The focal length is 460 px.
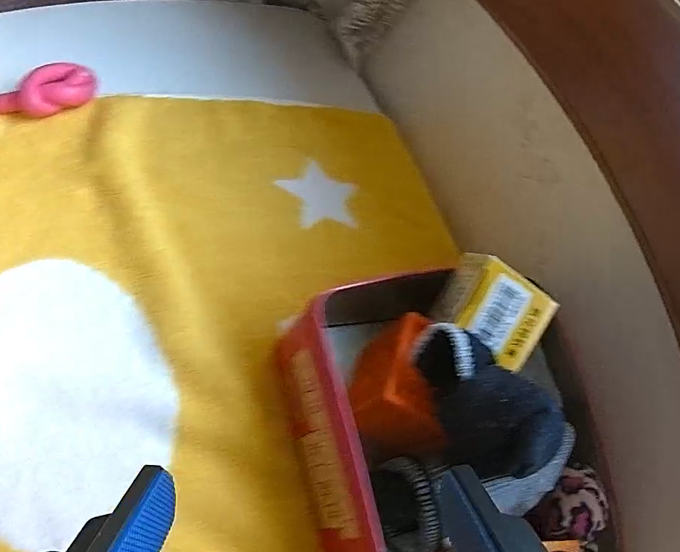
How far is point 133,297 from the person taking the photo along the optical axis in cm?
23.7

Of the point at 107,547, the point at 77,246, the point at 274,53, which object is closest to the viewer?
the point at 107,547

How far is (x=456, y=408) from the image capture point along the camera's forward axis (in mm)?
196

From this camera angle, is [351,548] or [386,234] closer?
[351,548]

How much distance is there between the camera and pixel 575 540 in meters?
0.216

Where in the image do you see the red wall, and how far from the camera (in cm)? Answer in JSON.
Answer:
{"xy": [323, 483], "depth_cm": 21.5}

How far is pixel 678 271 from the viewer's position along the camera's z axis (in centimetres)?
22.0

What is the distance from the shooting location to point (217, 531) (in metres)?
0.196

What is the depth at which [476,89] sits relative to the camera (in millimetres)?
339

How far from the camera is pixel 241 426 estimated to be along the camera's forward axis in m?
0.227

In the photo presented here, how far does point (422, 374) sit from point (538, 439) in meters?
0.064

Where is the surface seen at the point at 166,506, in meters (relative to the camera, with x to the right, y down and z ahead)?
(-0.043, 0.056, 0.096)

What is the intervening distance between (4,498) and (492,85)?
1.357 feet

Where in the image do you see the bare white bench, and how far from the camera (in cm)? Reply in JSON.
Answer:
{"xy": [152, 44], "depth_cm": 35.7}

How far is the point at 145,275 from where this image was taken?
24.5cm

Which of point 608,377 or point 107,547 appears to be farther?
point 608,377

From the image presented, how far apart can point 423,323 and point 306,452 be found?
0.307 ft

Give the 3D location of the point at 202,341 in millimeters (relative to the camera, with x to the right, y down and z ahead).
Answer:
(-74, 35, 239)

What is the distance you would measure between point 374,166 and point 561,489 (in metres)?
0.281
